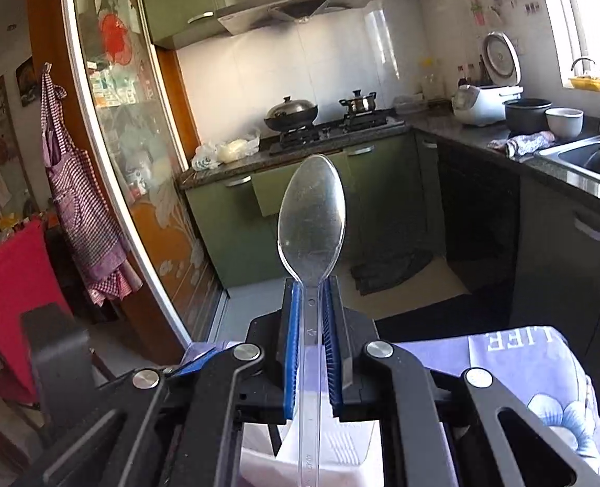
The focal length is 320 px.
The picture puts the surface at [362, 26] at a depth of 5.8 feet.
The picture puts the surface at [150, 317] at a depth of 4.4 feet.
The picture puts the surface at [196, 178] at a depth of 5.4 feet.
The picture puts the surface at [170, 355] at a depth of 4.9 feet.
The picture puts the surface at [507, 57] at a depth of 3.3 feet.
